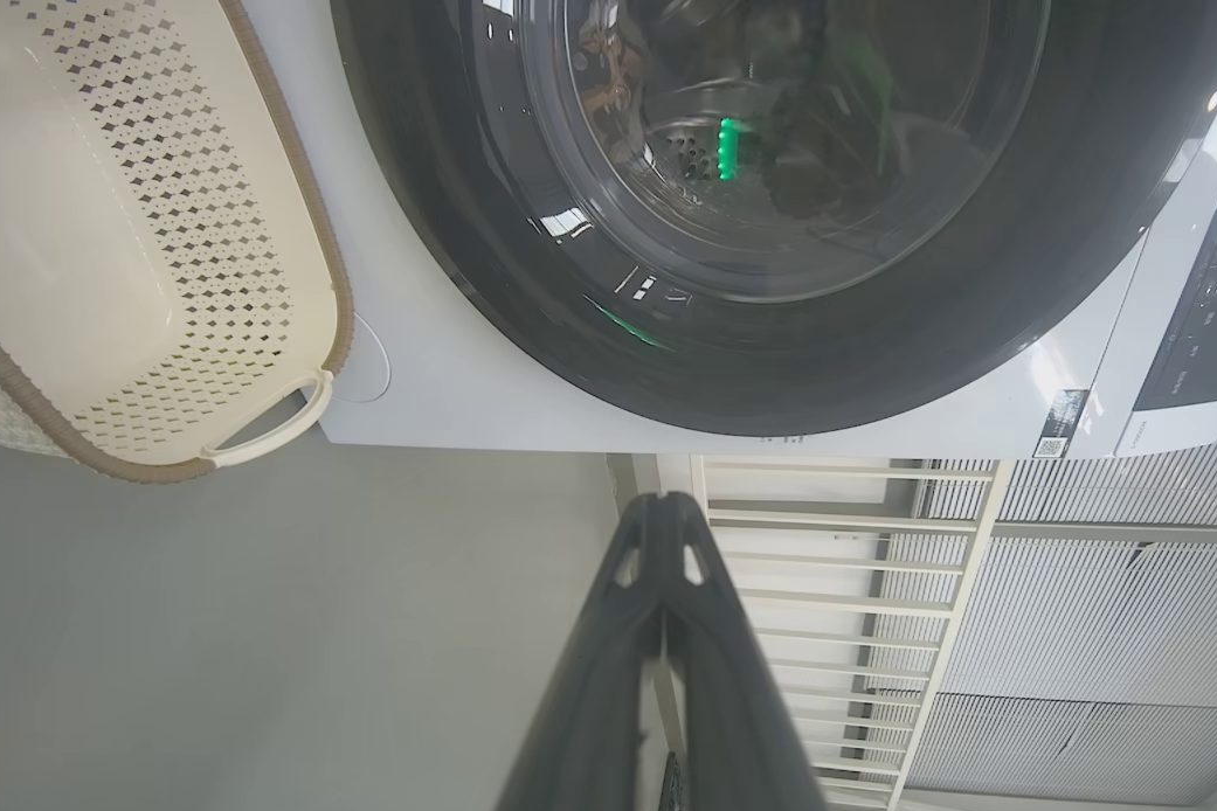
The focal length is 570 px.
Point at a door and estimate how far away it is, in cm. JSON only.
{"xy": [865, 374], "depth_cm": 37.7}
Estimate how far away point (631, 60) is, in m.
0.358
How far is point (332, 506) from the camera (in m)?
0.578
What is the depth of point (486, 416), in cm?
49.4
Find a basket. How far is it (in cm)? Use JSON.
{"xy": [223, 235], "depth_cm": 39.7}
